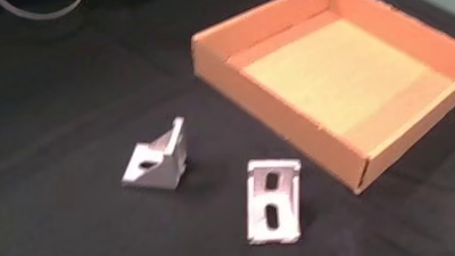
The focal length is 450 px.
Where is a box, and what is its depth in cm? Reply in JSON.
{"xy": [269, 97], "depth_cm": 36.6}
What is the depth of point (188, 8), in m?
0.511
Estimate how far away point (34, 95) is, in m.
0.384
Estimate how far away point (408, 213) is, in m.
0.339
